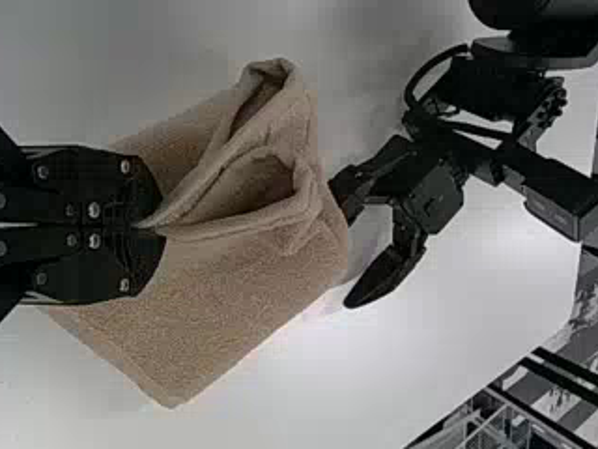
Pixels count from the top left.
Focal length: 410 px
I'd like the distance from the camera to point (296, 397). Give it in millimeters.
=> 419 mm, roughly.
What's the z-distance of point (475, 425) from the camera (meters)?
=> Its depth is about 2.005 m.
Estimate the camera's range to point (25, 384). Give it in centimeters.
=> Maybe 27.9 cm.
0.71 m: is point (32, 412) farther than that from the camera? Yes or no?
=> No.
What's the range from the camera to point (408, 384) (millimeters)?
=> 518 mm or so.
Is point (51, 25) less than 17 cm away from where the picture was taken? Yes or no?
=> No.
